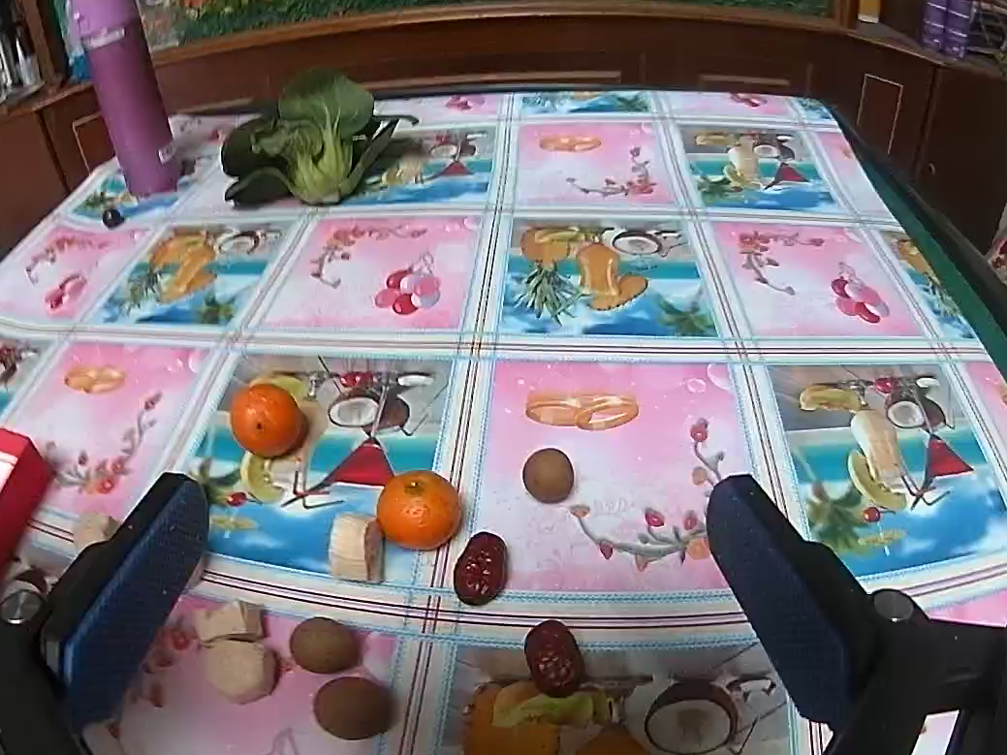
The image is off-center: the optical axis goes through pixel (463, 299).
Question: Relative to the camera, where is the purple bottle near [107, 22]? Axes are x right, y down, z forward; units are centimeters.
Answer: (-31.4, -25.3, 42.4)

Question: Give the 3D coordinates of the wrinkled red date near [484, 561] relative to the camera origin, in centimeters, with the axis convention x right, y down, z forward.
Answer: (1.0, 9.5, 20.6)

